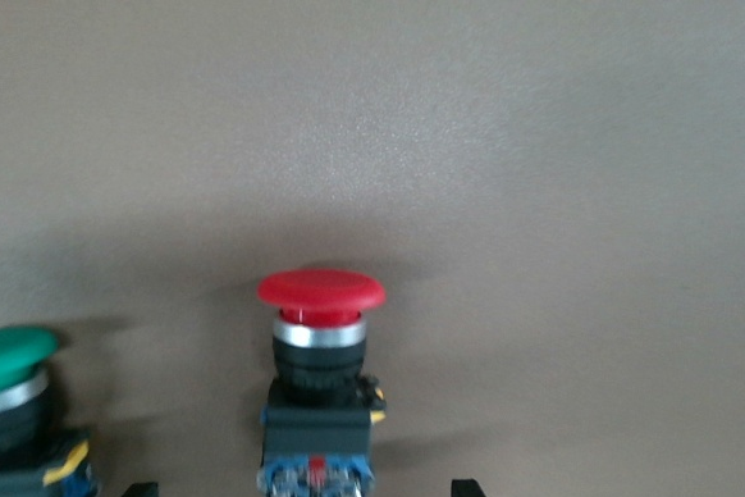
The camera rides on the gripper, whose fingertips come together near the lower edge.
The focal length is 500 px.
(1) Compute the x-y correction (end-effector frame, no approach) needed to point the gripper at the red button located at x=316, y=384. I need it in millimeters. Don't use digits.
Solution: Right four millimetres, up thirty-seven millimetres
